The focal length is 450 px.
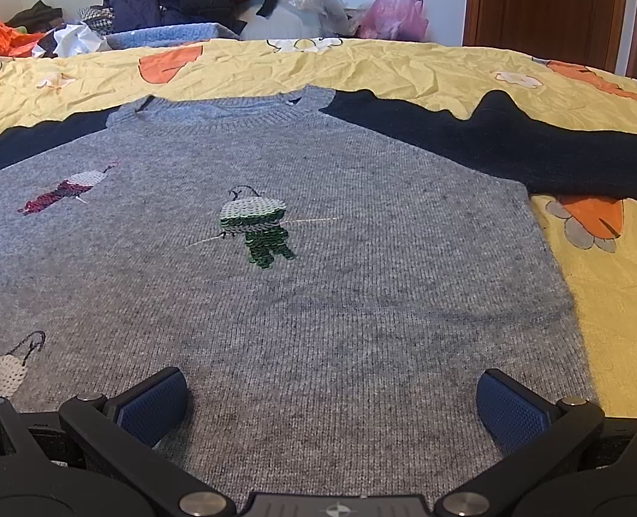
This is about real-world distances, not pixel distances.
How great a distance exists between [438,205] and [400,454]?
0.147 m

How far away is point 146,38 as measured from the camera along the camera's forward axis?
78.6 centimetres

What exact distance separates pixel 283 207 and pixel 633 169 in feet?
0.847

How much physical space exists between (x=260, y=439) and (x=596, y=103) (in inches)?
19.68

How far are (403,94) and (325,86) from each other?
0.256ft

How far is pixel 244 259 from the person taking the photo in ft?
0.664

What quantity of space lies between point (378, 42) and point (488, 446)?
0.594 m

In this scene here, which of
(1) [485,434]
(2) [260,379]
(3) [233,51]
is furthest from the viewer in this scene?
(3) [233,51]

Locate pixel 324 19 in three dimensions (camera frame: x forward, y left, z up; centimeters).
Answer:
(169.9, -1.7, 100.4)

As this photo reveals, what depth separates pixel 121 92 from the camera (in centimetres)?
45.2

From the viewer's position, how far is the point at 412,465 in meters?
0.121

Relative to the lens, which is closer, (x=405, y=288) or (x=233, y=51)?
(x=405, y=288)

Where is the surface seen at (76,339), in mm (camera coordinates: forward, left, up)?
(162, 99, -33)

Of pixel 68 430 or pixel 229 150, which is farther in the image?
pixel 229 150

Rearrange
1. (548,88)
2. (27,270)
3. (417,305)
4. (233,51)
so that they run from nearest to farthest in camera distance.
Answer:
1. (417,305)
2. (27,270)
3. (548,88)
4. (233,51)

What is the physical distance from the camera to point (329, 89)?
0.403m

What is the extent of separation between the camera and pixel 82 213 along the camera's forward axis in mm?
243

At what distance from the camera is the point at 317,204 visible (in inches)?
9.55

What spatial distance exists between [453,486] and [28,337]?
17.4 centimetres

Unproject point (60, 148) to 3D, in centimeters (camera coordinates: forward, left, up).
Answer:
(33.0, 22.0, 9.5)

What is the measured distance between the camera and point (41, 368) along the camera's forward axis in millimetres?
149

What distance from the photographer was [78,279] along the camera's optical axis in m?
0.193

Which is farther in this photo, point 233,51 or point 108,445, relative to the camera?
point 233,51
